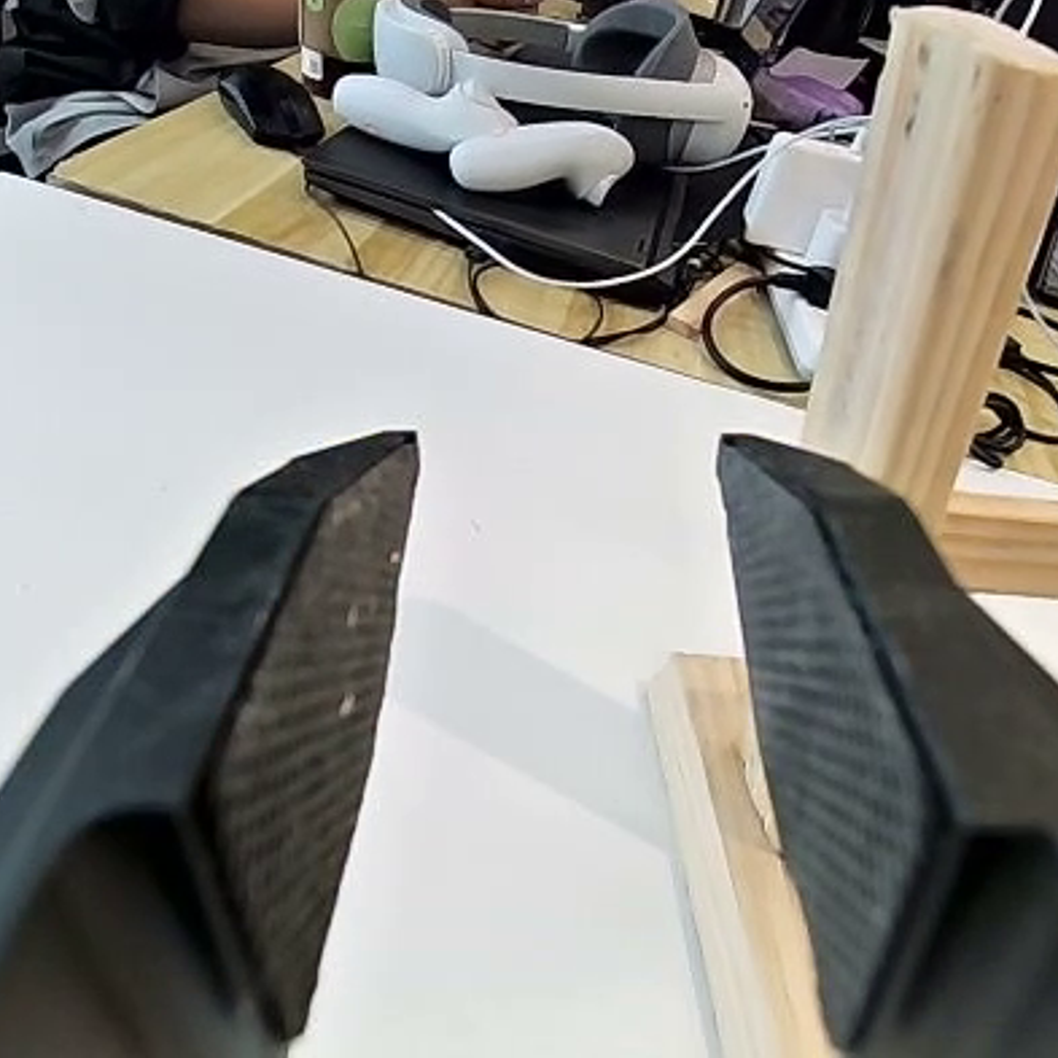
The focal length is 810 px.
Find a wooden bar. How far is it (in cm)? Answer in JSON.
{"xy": [981, 109], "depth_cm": 12.8}
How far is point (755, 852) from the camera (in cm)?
23.9
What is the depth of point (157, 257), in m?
0.44
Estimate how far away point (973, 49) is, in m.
0.13
